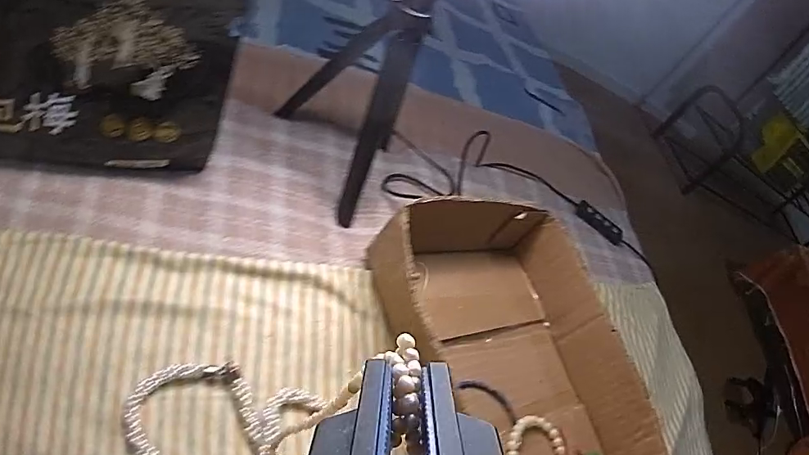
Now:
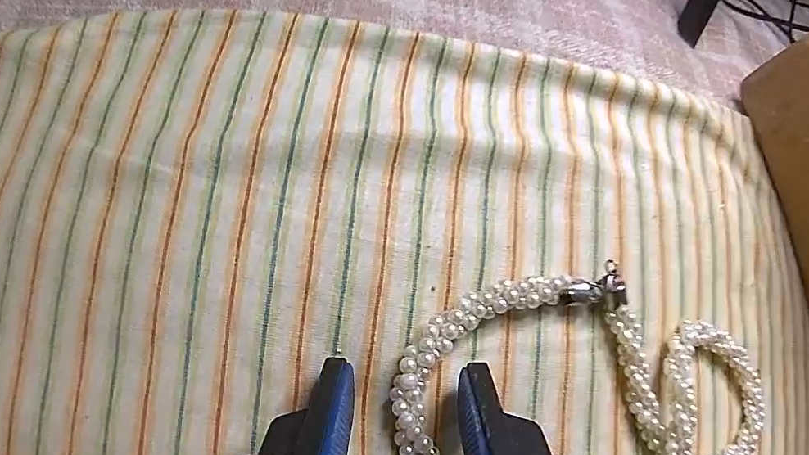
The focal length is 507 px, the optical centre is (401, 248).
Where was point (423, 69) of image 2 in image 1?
[148, 266]
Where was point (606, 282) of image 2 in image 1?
[226, 368]
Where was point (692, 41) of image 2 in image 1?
[345, 222]
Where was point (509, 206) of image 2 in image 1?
[182, 332]
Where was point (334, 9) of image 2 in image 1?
[111, 234]
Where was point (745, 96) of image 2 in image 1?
[369, 257]
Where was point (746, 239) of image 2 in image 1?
[344, 346]
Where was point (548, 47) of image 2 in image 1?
[220, 248]
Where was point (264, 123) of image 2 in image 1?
[76, 293]
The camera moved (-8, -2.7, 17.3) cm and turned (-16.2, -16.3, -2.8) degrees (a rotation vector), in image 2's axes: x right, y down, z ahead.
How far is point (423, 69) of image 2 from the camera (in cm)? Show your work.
Match in image 1: (148, 266)
Lens distortion: too large to triangulate
Depth ~ 15.0 cm
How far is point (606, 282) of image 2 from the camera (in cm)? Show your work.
Match in image 1: (226, 368)
Lens distortion: too large to triangulate
Depth ~ 13.9 cm
